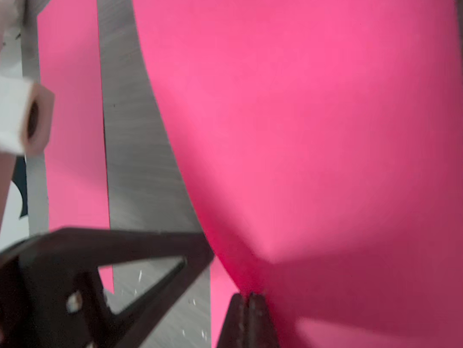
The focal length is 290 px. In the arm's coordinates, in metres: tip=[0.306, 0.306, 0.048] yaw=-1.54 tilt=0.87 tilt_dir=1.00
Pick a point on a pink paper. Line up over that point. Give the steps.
Pink paper: at (68, 18)
Going straight down, the gripper lands at: (312, 275)
Gap right in the image ≈ -0.291 m
Gap up in the image ≈ 0.170 m
Image right, in the arm's axes = (cos(yaw), sin(yaw)) = (cos(-1.54), sin(-1.54)) = (0.031, -1.000)
Image up, in the arm's axes = (-sin(yaw), cos(yaw)) = (1.000, 0.031)
Move = gap right * image right + gap up * image up = -0.291 * (0.031, -1.000) + 0.170 * (1.000, 0.031) = (0.161, 0.296) m
Goal = tip + move = (0.306, 0.306) + (0.161, 0.296) = (0.467, 0.602) m
Distance to move = sqrt(0.161^2 + 0.296^2) = 0.337 m
Already lined up (within 0.02 m)? 0.337 >= 0.02, so no
